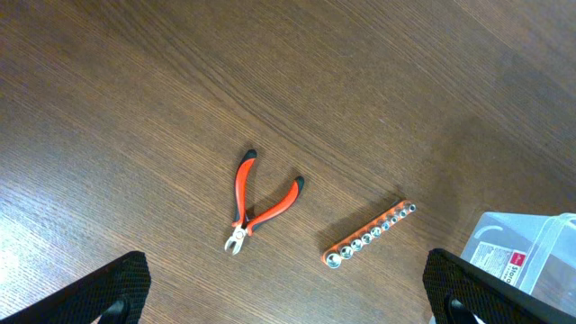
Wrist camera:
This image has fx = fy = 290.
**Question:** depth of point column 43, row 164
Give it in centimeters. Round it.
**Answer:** 28 cm

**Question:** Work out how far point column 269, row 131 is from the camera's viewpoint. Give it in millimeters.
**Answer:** 323 mm

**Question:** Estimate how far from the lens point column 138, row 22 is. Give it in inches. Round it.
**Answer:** 12 in

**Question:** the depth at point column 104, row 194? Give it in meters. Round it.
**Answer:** 0.29 m

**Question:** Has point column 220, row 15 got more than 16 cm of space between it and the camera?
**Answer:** Yes

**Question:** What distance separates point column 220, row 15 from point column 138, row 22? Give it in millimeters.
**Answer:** 86 mm

